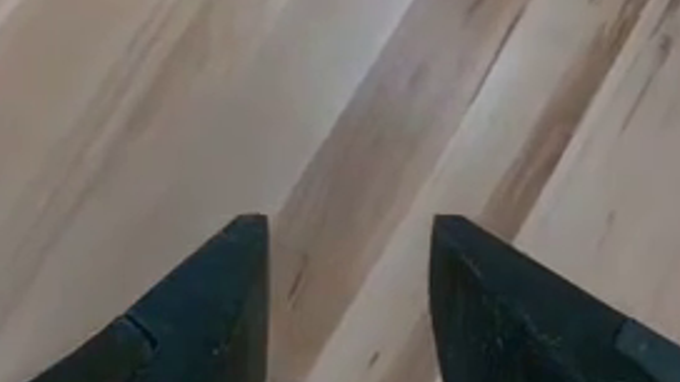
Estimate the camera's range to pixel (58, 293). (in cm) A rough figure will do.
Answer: I'd say 31 cm.
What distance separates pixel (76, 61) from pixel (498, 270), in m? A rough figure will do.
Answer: Around 0.27 m, point to point.
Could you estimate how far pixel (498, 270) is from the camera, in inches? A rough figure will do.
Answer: Roughly 4 in from the viewpoint.
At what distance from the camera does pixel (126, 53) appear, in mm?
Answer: Pixel (126, 53) sits about 321 mm away.
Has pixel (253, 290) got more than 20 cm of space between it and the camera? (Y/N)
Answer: N
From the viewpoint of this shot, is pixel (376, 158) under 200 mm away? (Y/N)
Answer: N
